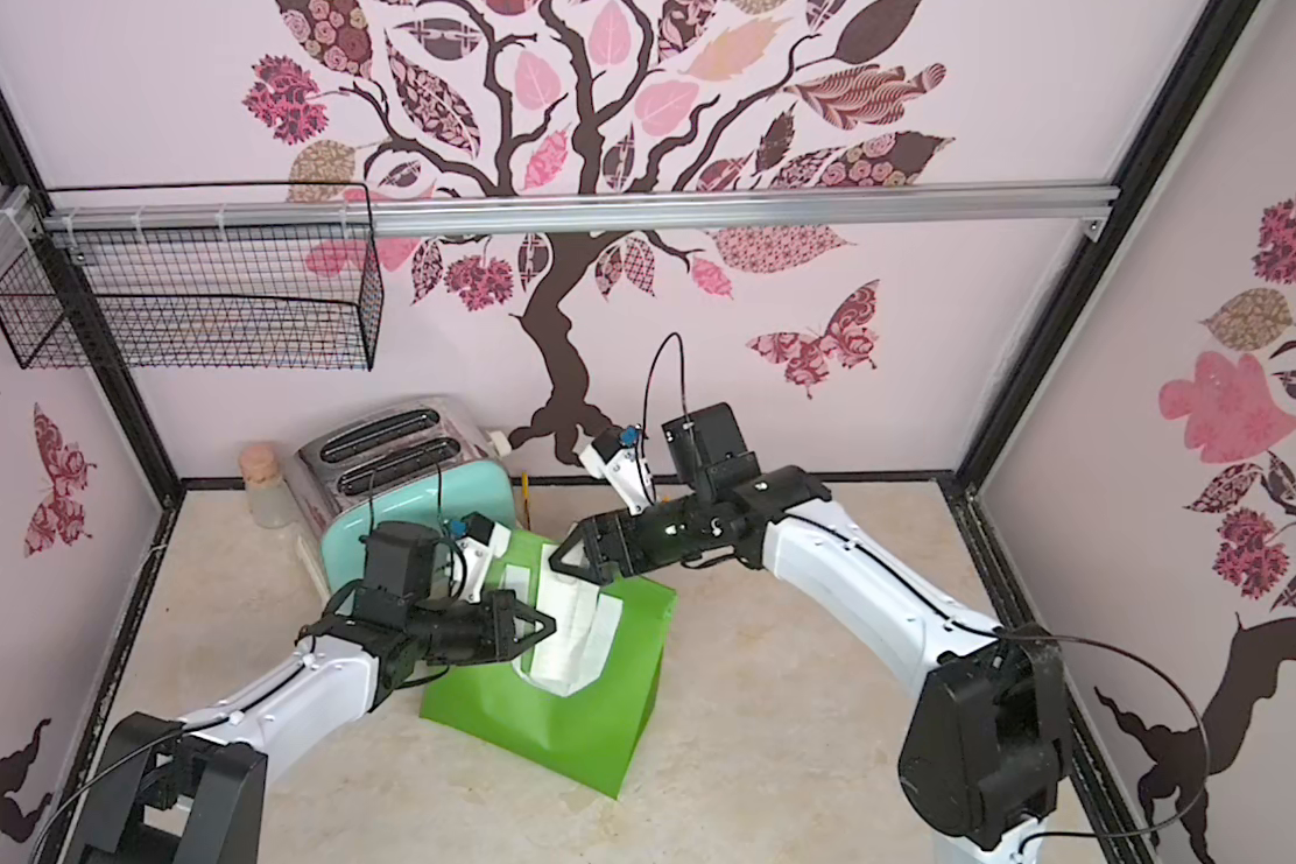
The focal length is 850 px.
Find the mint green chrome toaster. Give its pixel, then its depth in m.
(428, 459), 1.004 m
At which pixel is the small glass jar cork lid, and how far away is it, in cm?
(263, 463), 110.5 cm
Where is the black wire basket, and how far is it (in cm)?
(70, 299), 97.8 cm
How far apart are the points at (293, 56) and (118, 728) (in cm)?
68.4
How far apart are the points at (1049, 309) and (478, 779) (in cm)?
90.2
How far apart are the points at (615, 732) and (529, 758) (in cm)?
10.0
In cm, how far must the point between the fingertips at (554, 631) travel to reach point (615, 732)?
12.2
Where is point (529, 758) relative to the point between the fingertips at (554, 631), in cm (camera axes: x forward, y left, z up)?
2.3, 2.6, -13.7
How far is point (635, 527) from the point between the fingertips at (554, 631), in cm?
14.7
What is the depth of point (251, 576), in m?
1.132
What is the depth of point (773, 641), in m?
1.063
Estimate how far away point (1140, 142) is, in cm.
89.4
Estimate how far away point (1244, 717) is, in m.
0.803
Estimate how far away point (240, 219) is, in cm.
90.9
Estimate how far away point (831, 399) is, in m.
1.192
